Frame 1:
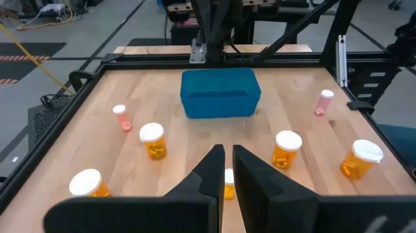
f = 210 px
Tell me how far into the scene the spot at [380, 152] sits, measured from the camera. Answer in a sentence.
The camera is 13.7 in from the spot at [380, 152].
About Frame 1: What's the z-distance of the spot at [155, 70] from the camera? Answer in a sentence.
It's 27.1 in away.
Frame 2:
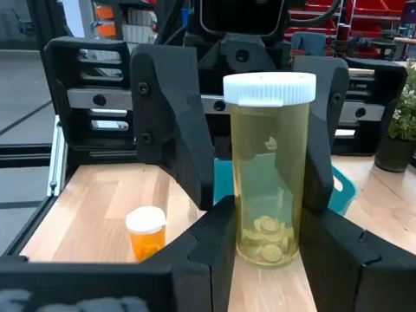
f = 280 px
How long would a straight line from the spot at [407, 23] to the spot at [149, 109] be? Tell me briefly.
Approximately 190.0 in.
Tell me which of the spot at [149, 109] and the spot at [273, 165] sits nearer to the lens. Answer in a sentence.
The spot at [273, 165] is closer.
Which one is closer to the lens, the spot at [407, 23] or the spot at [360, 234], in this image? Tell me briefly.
The spot at [360, 234], by the look of it.
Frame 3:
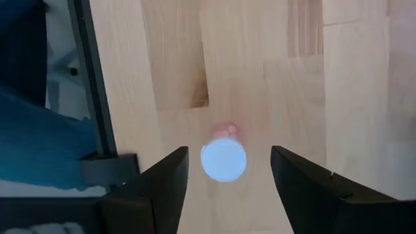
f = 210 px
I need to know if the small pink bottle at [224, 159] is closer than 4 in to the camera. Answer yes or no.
No
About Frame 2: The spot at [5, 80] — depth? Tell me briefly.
About 177.3 in.
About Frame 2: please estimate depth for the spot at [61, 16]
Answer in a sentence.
It's roughly 19.2 in from the lens.
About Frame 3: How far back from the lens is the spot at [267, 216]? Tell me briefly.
Approximately 7.5 in.
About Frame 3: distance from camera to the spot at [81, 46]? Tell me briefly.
Close to 7.2 in.
